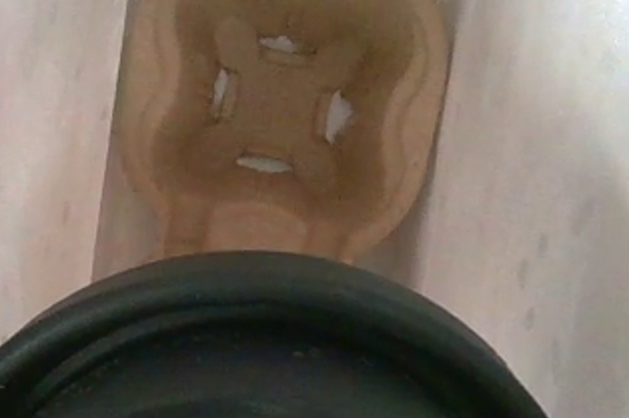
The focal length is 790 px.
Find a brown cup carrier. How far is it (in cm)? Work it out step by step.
Position in the image: (283, 69)
Opposite edges: (121, 87), (441, 97)
Apparent size = √((441 − 121)² + (97 − 87)²) = 320 px
True size ≈ 10.6 cm
Distance = focal length × true size / apparent size = 790 × 10.6 / 320 = 26.2 cm
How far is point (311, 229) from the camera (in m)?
0.275
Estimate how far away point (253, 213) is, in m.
0.270
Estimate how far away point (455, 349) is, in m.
0.089
